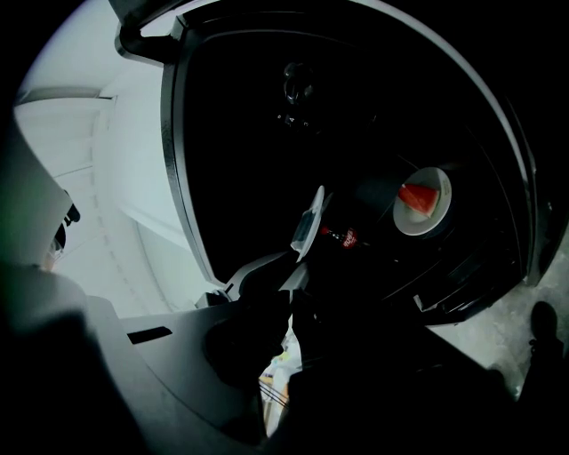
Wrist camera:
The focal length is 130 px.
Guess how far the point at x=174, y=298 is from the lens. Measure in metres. 1.431m from the camera.
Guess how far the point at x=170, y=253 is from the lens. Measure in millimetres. Estimated at 1015mm.
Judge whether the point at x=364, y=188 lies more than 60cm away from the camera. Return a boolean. false
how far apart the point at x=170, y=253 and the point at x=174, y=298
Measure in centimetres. The distance is about 101.0cm.
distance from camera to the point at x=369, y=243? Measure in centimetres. Roughly 33.4cm.
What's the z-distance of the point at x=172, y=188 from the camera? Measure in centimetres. The depth is 10.9cm.
